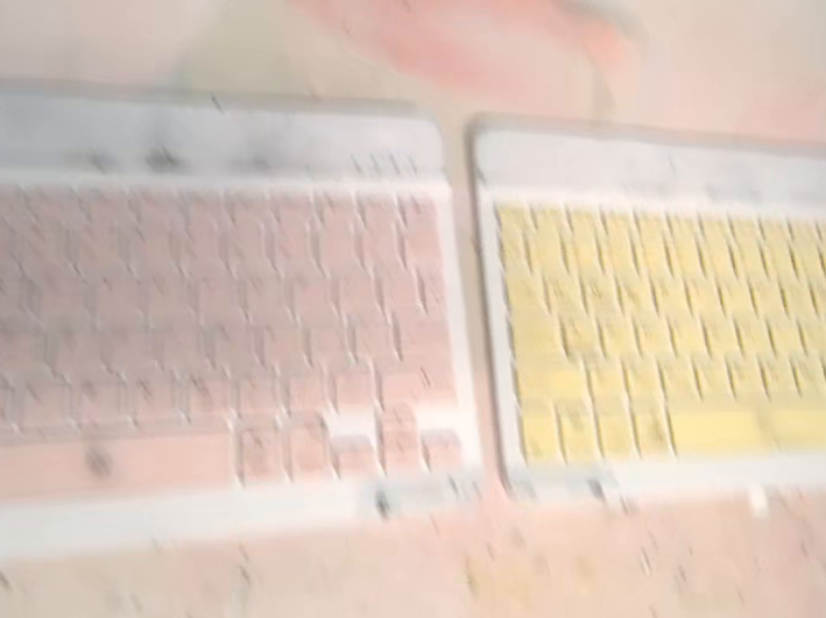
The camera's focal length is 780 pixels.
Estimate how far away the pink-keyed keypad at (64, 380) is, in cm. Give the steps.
Real size ≈ 9.9 cm
Edges: (50, 188), (73, 501)
Apparent size = √((73 − 50)² + (501 − 188)²) = 314 px
Depth = focal length × real size ÷ apparent size = 780 × 9.9 ÷ 314 = 24.6 cm
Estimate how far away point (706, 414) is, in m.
0.315
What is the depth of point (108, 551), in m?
0.242
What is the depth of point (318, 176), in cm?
30.5
